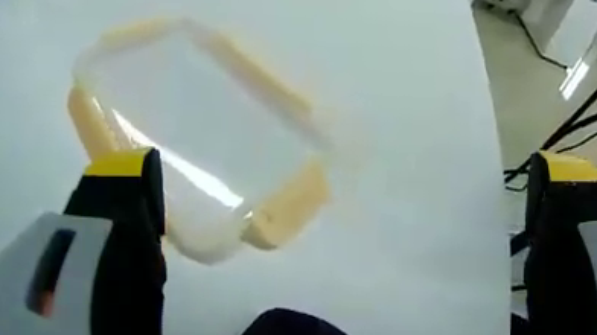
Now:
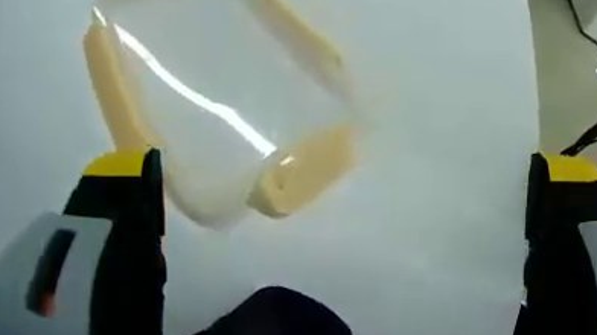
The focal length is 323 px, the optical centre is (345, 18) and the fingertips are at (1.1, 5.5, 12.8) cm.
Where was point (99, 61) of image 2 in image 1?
[85, 121]
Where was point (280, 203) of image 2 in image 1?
[271, 235]
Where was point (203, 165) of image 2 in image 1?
[195, 210]
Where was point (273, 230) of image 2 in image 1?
[265, 261]
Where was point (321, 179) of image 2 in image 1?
[305, 213]
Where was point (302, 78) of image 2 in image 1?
[274, 125]
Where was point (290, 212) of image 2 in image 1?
[279, 244]
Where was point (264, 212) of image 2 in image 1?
[255, 245]
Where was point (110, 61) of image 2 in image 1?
[96, 121]
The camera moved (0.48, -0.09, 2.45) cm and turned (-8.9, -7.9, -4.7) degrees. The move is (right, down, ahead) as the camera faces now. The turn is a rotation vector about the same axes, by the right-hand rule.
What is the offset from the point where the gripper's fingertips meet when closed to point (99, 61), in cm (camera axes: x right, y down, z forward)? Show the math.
In image 1: (85, 121)
Lens distortion: too large to triangulate
Depth ≈ 17.4 cm
Right of the camera ≈ -17.1 cm
Down from the camera ≈ 3.0 cm
Offset = (right, down, depth) − fingertips = (-17.1, 3.0, 17.4) − (1.1, 5.5, 12.8) = (-18.2, -2.5, 4.6) cm
Between the fingers? no
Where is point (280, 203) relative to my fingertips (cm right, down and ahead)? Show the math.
In image 1: (271, 235)
Lens distortion: too large to triangulate
Depth ≈ 14.8 cm
Right of the camera ≈ -3.4 cm
Down from the camera ≈ 9.8 cm
Offset = (right, down, depth) − fingertips = (-3.4, 9.8, 14.8) − (1.1, 5.5, 12.8) = (-4.5, 4.3, 2.0) cm
Between the fingers? no
